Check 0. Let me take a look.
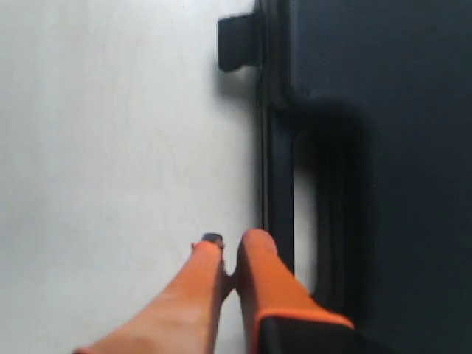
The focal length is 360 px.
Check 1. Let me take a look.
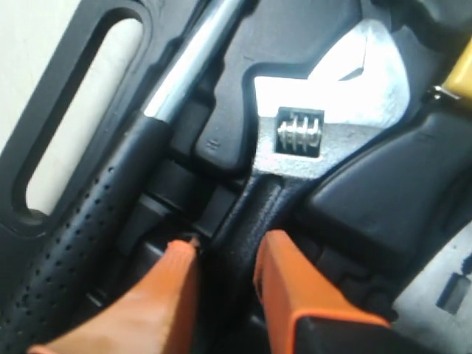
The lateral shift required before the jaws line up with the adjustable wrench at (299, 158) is 2.3 centimetres right.
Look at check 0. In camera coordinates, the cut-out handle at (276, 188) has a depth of 17.4 centimetres.
